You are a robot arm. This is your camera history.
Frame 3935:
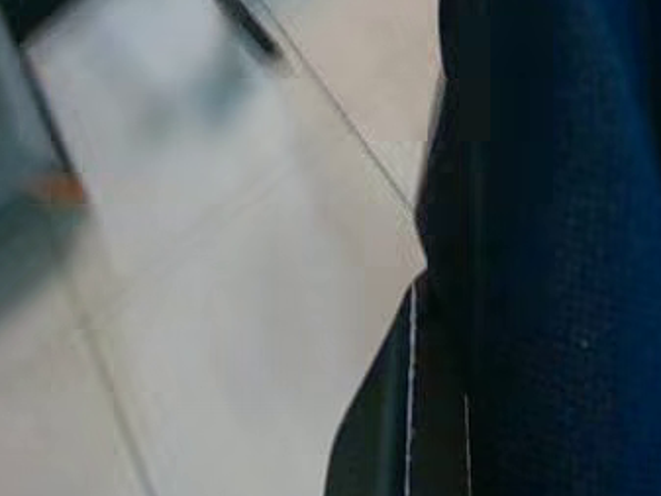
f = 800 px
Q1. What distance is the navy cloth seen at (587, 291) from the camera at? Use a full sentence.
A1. By my estimate, the navy cloth seen at (587, 291) is 6.0 centimeters from the camera.

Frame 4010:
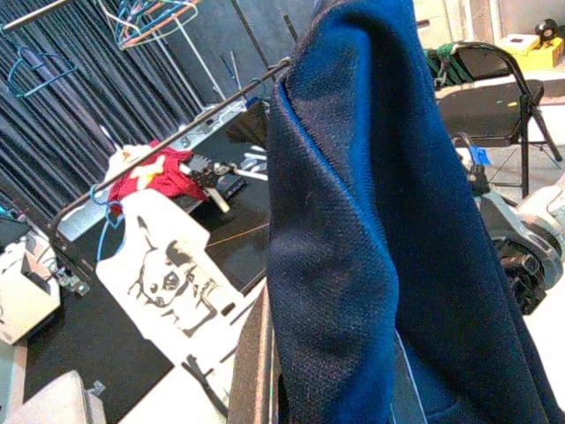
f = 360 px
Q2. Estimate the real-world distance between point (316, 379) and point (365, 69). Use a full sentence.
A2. Point (365, 69) lies at a distance from point (316, 379) of about 5.6 centimeters.

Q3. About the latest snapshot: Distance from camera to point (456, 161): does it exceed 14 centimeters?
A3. nope

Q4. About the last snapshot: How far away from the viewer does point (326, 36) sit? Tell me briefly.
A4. The z-distance from the camera to point (326, 36) is 6.4 centimeters.

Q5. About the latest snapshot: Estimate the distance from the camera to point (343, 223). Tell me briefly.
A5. From the lens, point (343, 223) is about 6.0 centimeters away.

